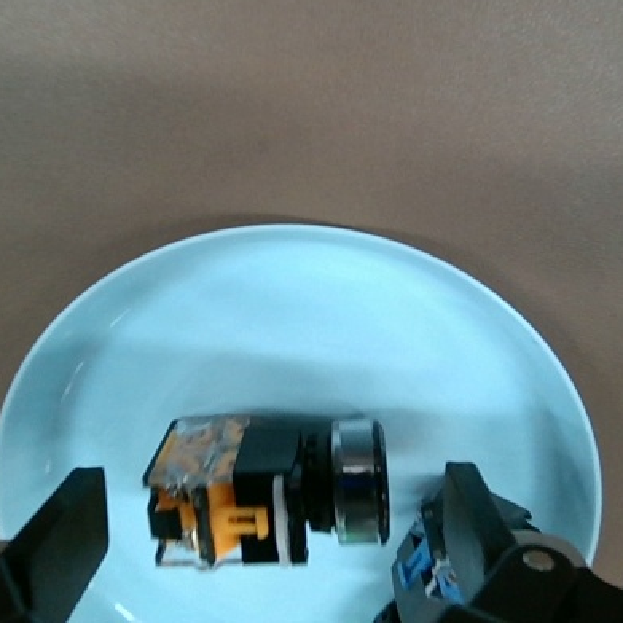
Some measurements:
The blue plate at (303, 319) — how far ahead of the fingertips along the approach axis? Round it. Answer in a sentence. Along where the gripper points, the separation between its tips and the blue plate at (303, 319) is 3 cm.
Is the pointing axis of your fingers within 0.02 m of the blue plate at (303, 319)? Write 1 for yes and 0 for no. 0
